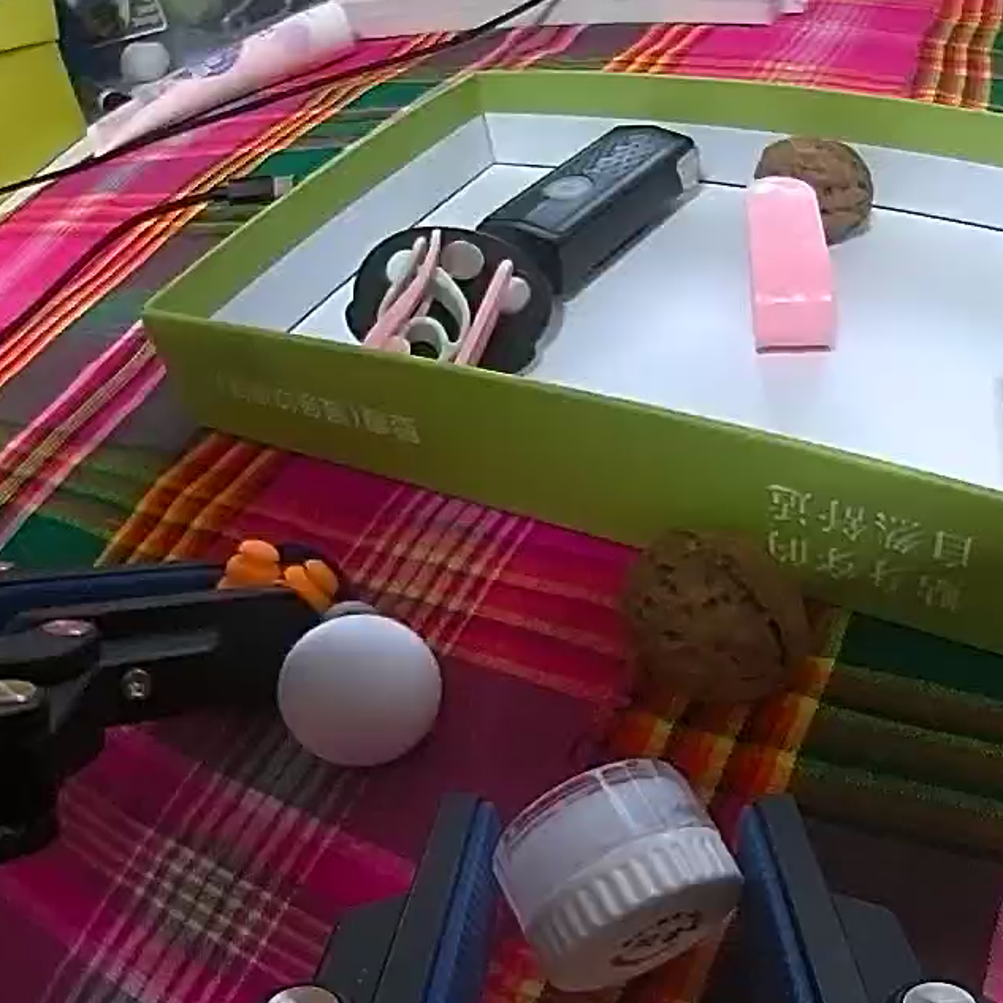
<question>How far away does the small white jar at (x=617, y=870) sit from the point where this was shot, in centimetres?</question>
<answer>10.3 centimetres or so.</answer>
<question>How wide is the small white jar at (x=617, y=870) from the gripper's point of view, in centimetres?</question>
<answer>I'd estimate 2.5 centimetres.</answer>
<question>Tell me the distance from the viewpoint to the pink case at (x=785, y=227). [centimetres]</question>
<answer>That's 20.6 centimetres.</answer>
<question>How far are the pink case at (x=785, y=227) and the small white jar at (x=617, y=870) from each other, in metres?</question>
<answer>Just about 0.156 metres.</answer>
